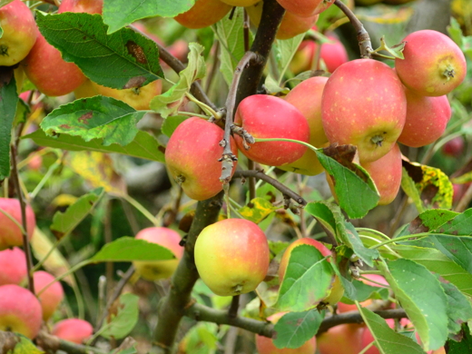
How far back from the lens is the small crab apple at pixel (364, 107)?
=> 479 mm
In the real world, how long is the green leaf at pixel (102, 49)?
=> 70 mm
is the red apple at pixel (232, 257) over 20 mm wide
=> yep
